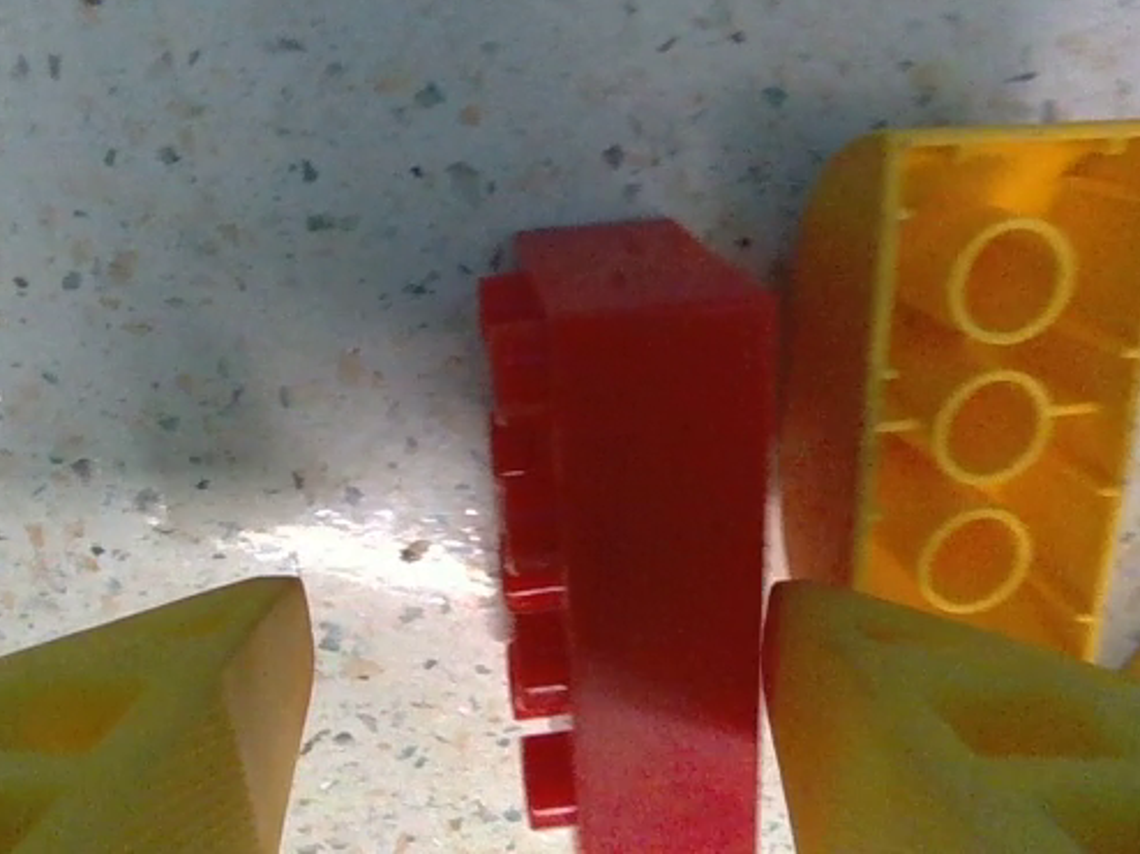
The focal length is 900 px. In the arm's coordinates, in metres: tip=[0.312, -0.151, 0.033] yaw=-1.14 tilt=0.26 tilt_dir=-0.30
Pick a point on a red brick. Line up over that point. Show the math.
Red brick: at (649, 508)
Spot straight below the gripper: (533, 628)
Offset right in the picture ≈ 0.009 m
Offset up in the picture ≈ 0.018 m
Picture right, in the arm's axes = (cos(yaw), sin(yaw)) = (cos(-1.14), sin(-1.14)) = (0.418, -0.909)
Picture up, in the arm's axes = (-sin(yaw), cos(yaw)) = (0.909, 0.418)
Move = offset right × picture right + offset up × picture up = 0.009 × (0.418, -0.909) + 0.018 × (0.909, 0.418) = (0.020, -0.001) m
Goal = tip + move = (0.312, -0.151) + (0.020, -0.001) = (0.332, -0.152) m
Distance to move = √(0.020² + (-0.001)²) = 0.02002 m
Lined up before moving (within 0.02 m)? 0.02002 ≥ 0.02, so no
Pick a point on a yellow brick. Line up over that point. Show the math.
Yellow brick: at (995, 393)
Spot straight below the gripper: (533, 628)
Offset right in the picture ≈ 0.052 m
Offset up in the picture ≈ 0.021 m
Picture right, in the arm's axes = (cos(yaw), sin(yaw)) = (cos(-1.14), sin(-1.14)) = (0.418, -0.909)
Picture up, in the arm's axes = (-sin(yaw), cos(yaw)) = (0.909, 0.418)
Move = offset right × picture right + offset up × picture up = 0.052 × (0.418, -0.909) + 0.021 × (0.909, 0.418) = (0.041, -0.038) m
Goal = tip + move = (0.312, -0.151) + (0.041, -0.038) = (0.353, -0.189) m
Distance to move = √(0.041² + (-0.038)²) = 0.056 m
Lined up before moving (within 0.02 m)? 0.056 ≥ 0.02, so no
